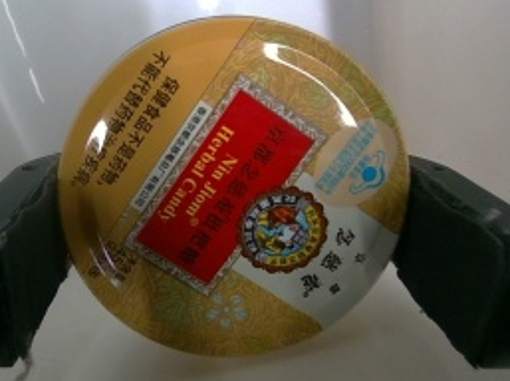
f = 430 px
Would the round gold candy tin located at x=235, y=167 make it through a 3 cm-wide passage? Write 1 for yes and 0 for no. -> 0
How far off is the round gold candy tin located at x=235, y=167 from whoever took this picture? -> The depth is 8.0 cm.
